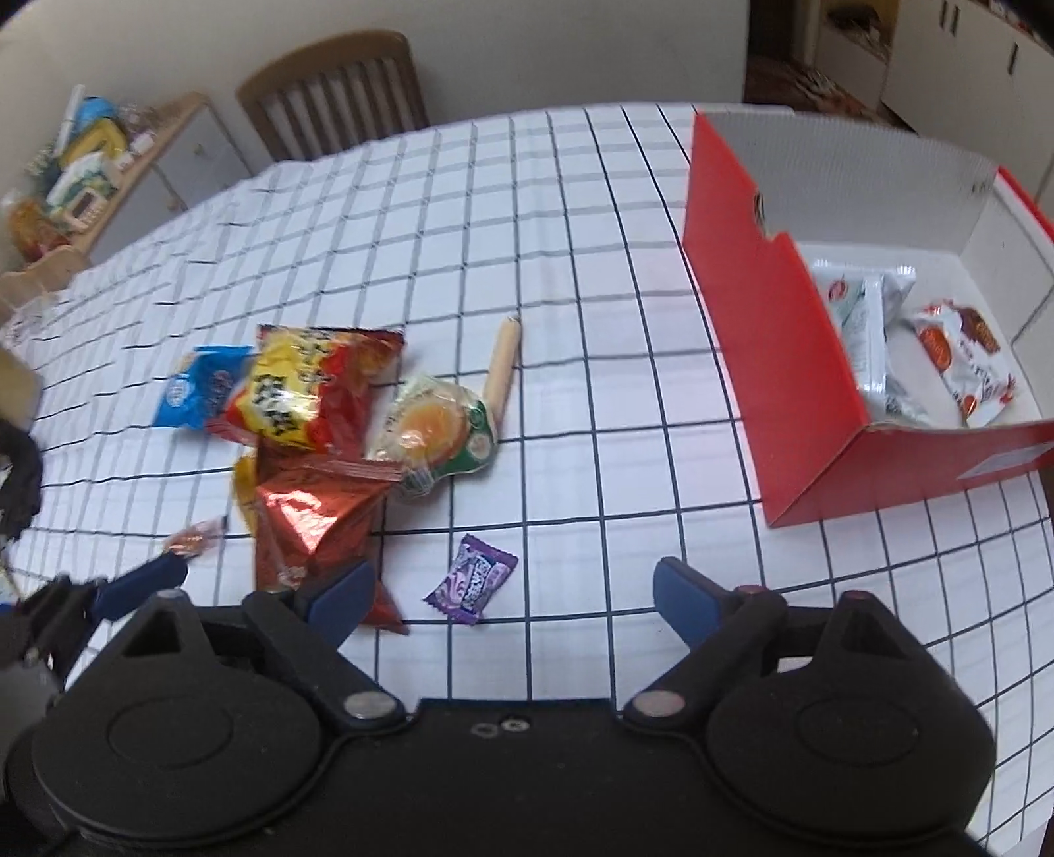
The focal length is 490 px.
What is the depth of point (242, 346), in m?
0.334
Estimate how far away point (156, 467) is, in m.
0.299
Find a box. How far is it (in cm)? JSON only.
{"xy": [861, 194], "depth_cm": 24.4}
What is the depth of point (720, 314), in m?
0.256
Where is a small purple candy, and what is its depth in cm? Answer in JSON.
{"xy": [481, 566], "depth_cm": 22.5}
